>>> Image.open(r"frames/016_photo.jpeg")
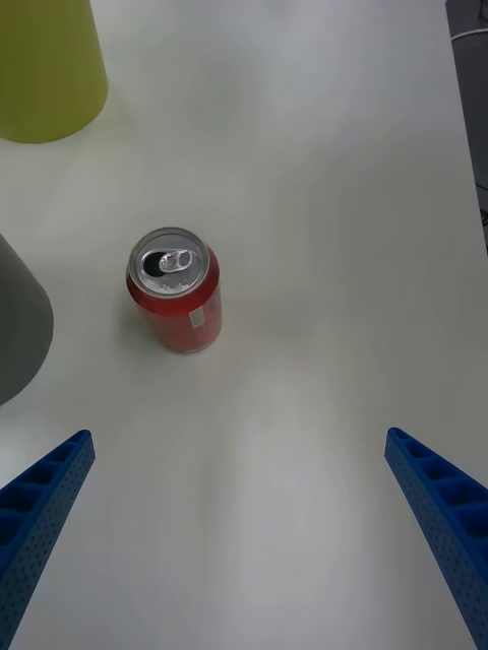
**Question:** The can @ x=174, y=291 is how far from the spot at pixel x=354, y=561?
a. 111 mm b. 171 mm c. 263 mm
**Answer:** c

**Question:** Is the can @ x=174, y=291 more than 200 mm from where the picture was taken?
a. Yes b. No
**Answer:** a

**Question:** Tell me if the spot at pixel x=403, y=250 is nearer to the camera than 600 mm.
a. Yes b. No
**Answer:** a

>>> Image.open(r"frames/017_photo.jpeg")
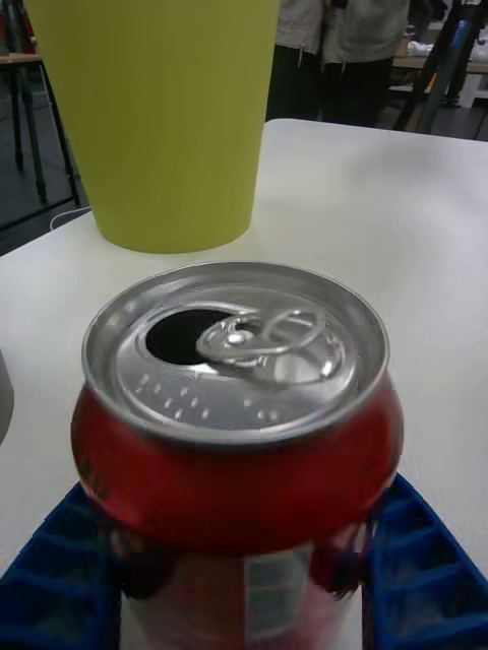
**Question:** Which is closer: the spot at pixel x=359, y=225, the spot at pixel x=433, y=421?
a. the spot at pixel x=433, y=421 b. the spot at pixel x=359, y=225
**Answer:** a

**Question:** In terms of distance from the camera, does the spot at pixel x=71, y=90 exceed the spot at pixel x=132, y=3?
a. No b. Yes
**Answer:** b

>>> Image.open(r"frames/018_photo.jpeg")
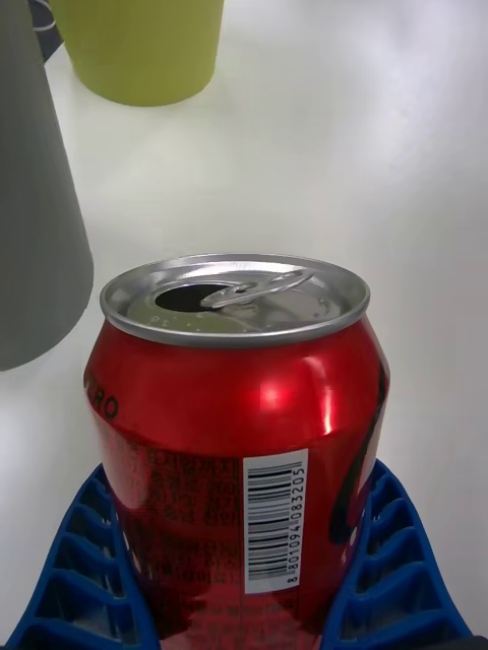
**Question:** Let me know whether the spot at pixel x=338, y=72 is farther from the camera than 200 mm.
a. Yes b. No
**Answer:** a

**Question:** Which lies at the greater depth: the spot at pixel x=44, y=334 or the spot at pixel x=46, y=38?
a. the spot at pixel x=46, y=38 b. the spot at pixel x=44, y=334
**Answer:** a

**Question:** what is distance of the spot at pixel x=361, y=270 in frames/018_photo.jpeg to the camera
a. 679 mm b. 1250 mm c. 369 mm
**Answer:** c

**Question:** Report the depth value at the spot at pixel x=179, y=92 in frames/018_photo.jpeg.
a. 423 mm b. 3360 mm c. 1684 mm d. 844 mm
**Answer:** a

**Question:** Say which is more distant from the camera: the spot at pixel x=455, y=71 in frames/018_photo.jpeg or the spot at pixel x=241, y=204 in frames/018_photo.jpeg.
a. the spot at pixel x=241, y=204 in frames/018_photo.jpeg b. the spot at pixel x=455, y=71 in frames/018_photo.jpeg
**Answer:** b

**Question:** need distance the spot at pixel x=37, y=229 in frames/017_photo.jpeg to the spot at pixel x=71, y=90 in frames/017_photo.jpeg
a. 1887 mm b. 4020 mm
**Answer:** a

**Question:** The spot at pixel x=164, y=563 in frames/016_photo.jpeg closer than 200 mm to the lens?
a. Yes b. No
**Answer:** b

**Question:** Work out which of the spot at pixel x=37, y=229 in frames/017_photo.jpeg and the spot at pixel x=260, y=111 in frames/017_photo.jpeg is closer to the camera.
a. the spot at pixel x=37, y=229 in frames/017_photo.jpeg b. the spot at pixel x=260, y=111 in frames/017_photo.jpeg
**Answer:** b

